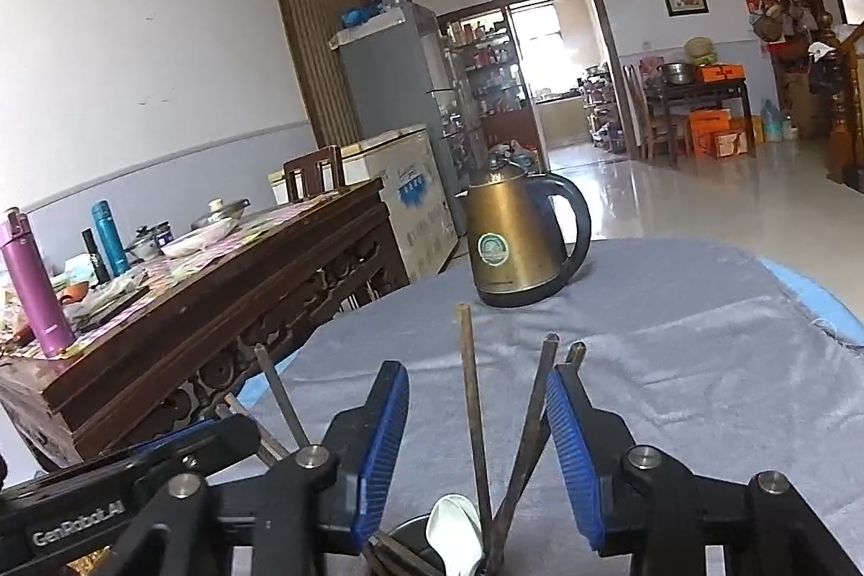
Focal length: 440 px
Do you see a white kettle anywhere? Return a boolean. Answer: false
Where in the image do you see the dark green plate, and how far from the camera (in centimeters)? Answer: I can't see the dark green plate here.
